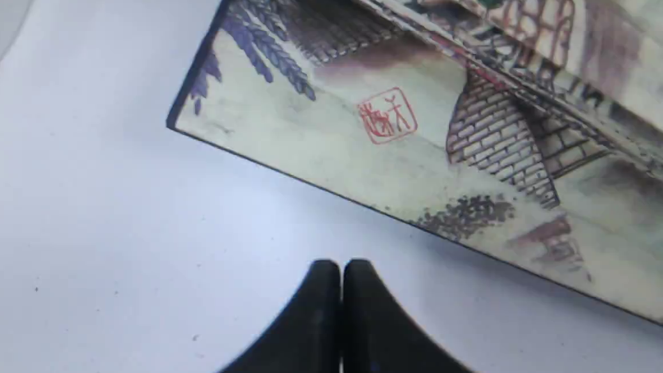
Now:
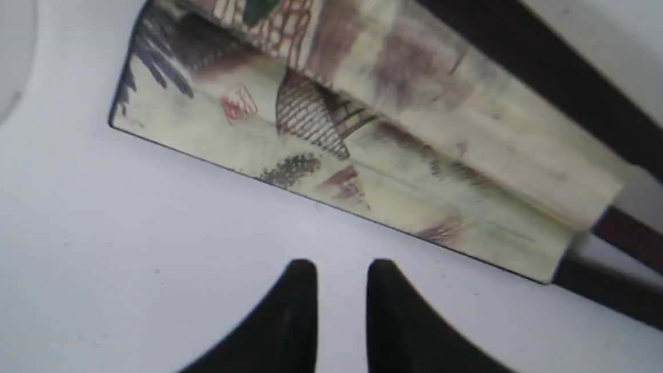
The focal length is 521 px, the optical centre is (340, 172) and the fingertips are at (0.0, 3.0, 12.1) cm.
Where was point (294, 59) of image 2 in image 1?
[560, 61]
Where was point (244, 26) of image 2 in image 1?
[479, 6]
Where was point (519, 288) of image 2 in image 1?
out of view
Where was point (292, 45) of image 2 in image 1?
[556, 41]
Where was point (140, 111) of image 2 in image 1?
[225, 110]
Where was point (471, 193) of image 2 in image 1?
out of view
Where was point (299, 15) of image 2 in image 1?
[559, 0]
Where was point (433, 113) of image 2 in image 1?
out of view
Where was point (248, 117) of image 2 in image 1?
[402, 135]
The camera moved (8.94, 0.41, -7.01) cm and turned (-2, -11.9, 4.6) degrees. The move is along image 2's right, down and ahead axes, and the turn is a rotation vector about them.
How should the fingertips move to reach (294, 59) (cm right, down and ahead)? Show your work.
Match in image 1: (560, 61)
Lens distortion: small
Without the rotation = (560, 61) rotated by (2, 11.9, -4.6) degrees = (693, 3)
Disparity in x = 693 - 294 = 399 px
Pixels from centre = 693 - 340 = 353 px
Depth = (focal length × move right - pixels from centre × move ahead) / disparity = (521 × 8.94 - 353 × (-7.01)) / 399 = (4657.74 - (-2474.53)) / 399 = 7132.27 / 399 = 17.9 cm
Right of the camera = (x - centre x) × depth / focal length = (294 - 340) × 17.9 / 521 = -1.6 cm
Down from the camera = (y - centre y) × depth / focal length = (59 - 172) × 17.9 / 521 = -3.9 cm
From the fingertips = (right, down, depth) - fingertips = (-1.6, -3.9, 17.9) - (0.0, 3.0, 12.1) = (-1.6, -6.9, 5.8) cm
If I closed now, would that point be between the fingertips? no
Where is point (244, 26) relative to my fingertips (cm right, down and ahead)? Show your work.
Match in image 1: (479, 6)
Lens distortion: small
Without the rotation = (479, 6) rotated by (2, 11.9, -4.6) degrees = (590, -45)
Disparity in x = 590 - 244 = 346 px
Pixels from centre = 590 - 340 = 250 px
Depth = (focal length × move right - pixels from centre × move ahead) / disparity = (521 × 8.94 - 250 × (-7.01)) / 346 = (4657.74 - (-1752.5)) / 346 = 6410.24 / 346 = 18.5 cm
Right of the camera = (x - centre x) × depth / focal length = (244 - 340) × 18.5 / 521 = -3.4 cm
Down from the camera = (y - centre y) × depth / focal length = (26 - 172) × 18.5 / 521 = -5.2 cm
From the fingertips = (right, down, depth) - fingertips = (-3.4, -5.2, 18.5) - (0.0, 3.0, 12.1) = (-3.4, -8.2, 6.4) cm
If I closed now, would that point be between the fingertips? no
